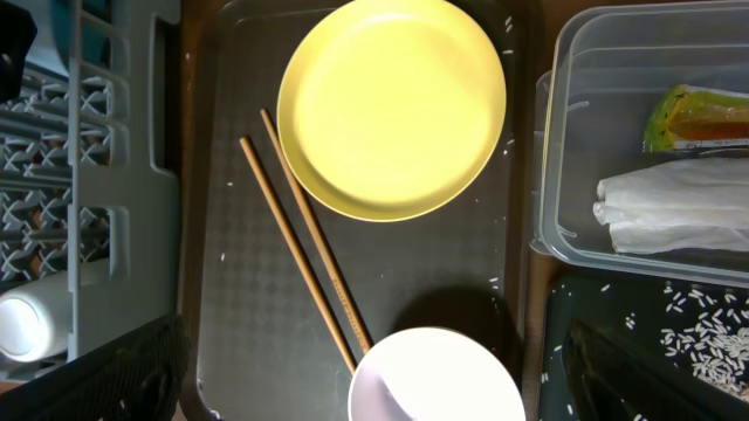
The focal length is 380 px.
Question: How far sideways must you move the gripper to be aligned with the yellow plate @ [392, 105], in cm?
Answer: 1.6 right

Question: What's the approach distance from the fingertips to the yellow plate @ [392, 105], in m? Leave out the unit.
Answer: 0.253

